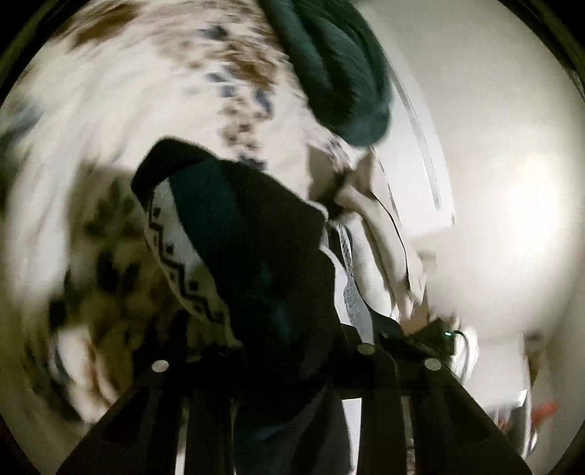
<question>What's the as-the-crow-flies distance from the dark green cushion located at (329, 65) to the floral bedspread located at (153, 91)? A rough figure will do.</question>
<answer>49 cm</answer>
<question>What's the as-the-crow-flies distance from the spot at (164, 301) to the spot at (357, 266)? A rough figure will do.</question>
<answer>31 cm</answer>
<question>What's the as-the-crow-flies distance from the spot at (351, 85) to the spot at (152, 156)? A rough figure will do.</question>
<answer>55 cm</answer>
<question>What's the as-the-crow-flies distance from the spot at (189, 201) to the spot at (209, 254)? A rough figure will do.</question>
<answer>2 cm</answer>
